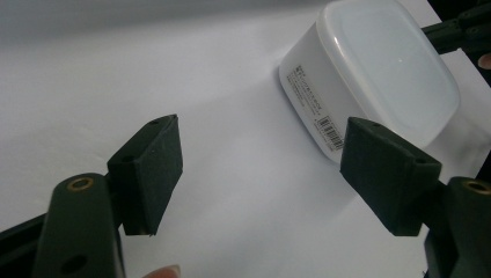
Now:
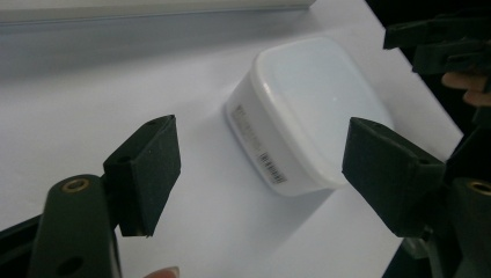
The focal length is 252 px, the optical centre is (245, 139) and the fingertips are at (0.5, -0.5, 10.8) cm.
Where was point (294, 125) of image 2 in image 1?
[366, 82]
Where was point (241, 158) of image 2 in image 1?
[295, 124]
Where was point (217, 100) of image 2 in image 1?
[268, 64]
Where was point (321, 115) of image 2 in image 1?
[388, 75]
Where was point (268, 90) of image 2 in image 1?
[337, 45]
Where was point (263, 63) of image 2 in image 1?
[331, 15]
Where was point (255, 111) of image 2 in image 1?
[318, 70]
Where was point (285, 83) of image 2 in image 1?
[353, 39]
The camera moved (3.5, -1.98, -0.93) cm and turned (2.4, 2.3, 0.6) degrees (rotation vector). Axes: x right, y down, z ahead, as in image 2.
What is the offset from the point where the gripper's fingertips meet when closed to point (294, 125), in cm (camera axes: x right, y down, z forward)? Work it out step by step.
Same point in image 1: (366, 82)
Lens distortion: small
Without the rotation = (366, 82) rotated by (-2.4, -2.3, -0.6) degrees = (352, 93)
Disparity in x = 352 − 294 = 58 px
Pixels from centre = 352 − 245 = 107 px
Depth = (focal length × move right − pixels from centre × move ahead) / disparity = (252 × 3.5 − 107 × (-0.93)) / 58 = (882 − (-99.51)) / 58 = 981.51 / 58 = 16.9 cm
Right of the camera = (x − centre x) × depth / focal length = (294 − 245) × 16.9 / 252 = 3.3 cm
Down from the camera = (y − centre y) × depth / focal length = (125 − 139) × 16.9 / 252 = -0.9 cm
From the fingertips = (right, down, depth) − fingertips = (3.3, -0.9, 16.9) − (0.5, -0.5, 10.8) = (2.8, -0.4, 6.1) cm
Is that point where the fingertips would close? no
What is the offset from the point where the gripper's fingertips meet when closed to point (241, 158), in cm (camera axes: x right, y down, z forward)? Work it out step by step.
Same point in image 1: (295, 124)
Lens distortion: small
Without the rotation = (295, 124) rotated by (-2.4, -2.3, -0.6) degrees = (284, 134)
Disparity in x = 284 − 241 = 43 px
Pixels from centre = 284 − 245 = 39 px
Depth = (focal length × move right − pixels from centre × move ahead) / disparity = (252 × 3.5 − 39 × (-0.93)) / 43 = (882 − (-36.27)) / 43 = 918.27 / 43 = 21.4 cm
Right of the camera = (x − centre x) × depth / focal length = (241 − 245) × 21.4 / 252 = -0.3 cm
Down from the camera = (y − centre y) × depth / focal length = (158 − 139) × 21.4 / 252 = 1.6 cm
From the fingertips = (right, down, depth) − fingertips = (-0.3, 1.6, 21.4) − (0.5, -0.5, 10.8) = (-0.8, 2.1, 10.6) cm
Is that point where the fingertips would close? no
